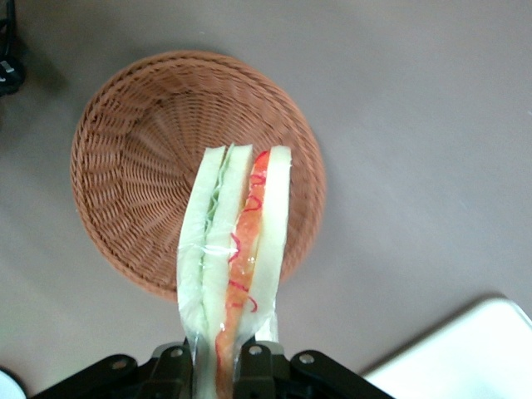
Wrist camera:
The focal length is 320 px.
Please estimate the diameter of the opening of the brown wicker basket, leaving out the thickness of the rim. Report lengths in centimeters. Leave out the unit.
26.7
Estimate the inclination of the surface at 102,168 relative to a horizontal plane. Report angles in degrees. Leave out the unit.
60
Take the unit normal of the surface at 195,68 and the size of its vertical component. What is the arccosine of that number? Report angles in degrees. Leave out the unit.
60
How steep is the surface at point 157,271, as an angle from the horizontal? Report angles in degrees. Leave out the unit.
56
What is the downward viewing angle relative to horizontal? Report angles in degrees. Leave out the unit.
74
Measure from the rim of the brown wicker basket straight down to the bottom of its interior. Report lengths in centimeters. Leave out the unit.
5.0
